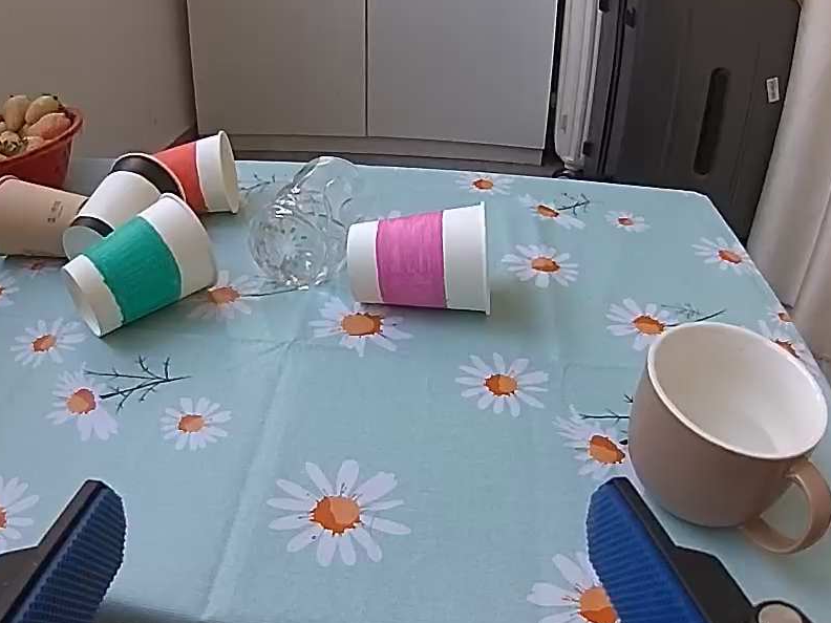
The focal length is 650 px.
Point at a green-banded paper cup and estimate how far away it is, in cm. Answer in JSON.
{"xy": [157, 259], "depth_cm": 41.0}
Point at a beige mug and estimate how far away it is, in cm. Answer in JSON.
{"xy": [728, 415], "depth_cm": 30.9}
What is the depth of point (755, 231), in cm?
117.4
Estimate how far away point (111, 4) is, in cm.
130.3
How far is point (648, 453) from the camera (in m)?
0.282
